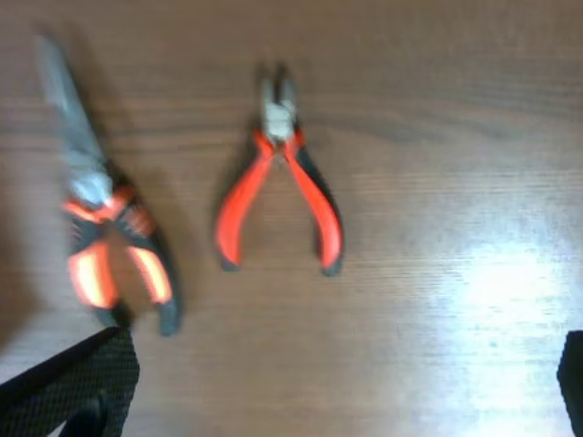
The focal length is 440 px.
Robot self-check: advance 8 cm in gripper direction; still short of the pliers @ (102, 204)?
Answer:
Yes
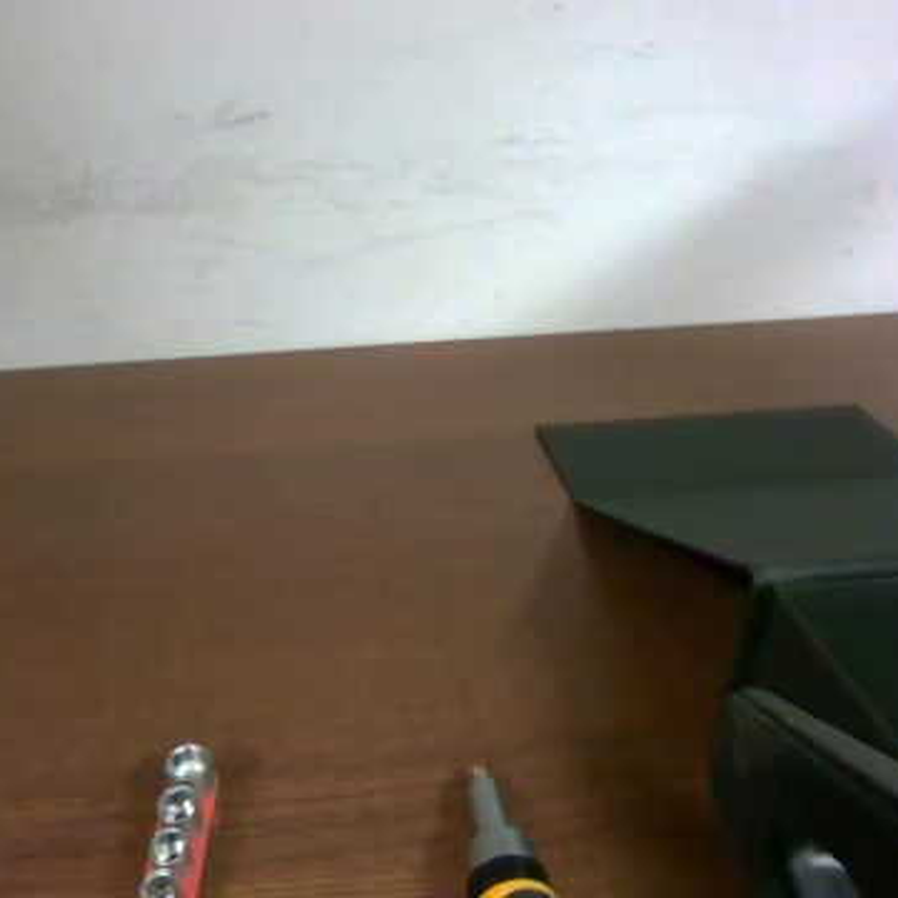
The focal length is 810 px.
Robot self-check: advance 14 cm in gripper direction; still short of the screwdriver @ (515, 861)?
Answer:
No
